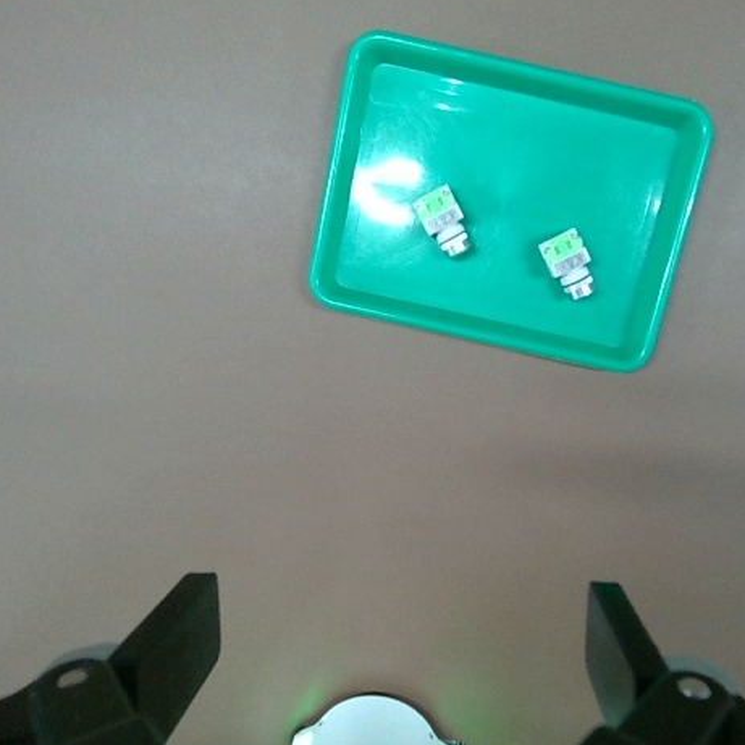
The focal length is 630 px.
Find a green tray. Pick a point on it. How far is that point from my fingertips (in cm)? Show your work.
Where the fingertips would meet: pixel (403, 617), depth: about 16.4 cm
Green tray: pixel (634, 165), depth: about 59.1 cm
Ahead = object depth - fingertip depth = 59.1 - 16.4 = 42.7 cm
Right of the fingertips: about 19.2 cm
Down from the fingertips: about -26.6 cm
Straight-line distance = sqrt(ahead^2 + right^2 + down^2) = sqrt(42.7^2 + 19.2^2 + (-26.6)^2) = 53.8 cm
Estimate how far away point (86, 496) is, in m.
0.672
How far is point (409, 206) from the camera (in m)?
0.605
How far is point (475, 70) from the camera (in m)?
0.567
